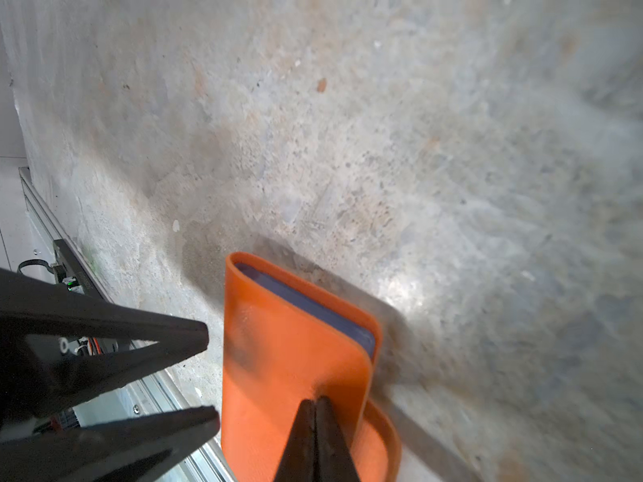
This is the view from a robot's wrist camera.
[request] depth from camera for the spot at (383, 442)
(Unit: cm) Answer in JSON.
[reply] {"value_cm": 9.0}
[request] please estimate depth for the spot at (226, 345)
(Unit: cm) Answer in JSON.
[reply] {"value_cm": 11.8}
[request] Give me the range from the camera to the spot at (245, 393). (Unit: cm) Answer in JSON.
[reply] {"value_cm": 11.5}
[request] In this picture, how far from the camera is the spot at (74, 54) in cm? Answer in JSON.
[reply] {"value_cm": 20.4}
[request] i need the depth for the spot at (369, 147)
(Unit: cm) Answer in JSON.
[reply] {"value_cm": 8.2}
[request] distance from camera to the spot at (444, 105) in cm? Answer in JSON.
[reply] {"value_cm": 6.9}
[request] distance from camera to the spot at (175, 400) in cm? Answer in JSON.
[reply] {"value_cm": 20.6}
